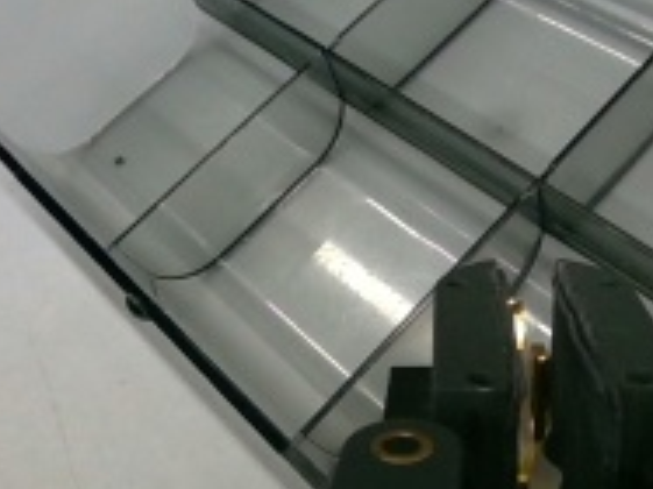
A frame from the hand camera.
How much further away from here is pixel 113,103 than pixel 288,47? 31 millimetres
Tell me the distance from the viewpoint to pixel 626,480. 68 millimetres
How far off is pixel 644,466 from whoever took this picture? 67 millimetres
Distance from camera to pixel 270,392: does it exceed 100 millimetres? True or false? true
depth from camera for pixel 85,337 183 millimetres
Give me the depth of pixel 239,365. 165 millimetres
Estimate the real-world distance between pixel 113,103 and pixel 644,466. 176 millimetres
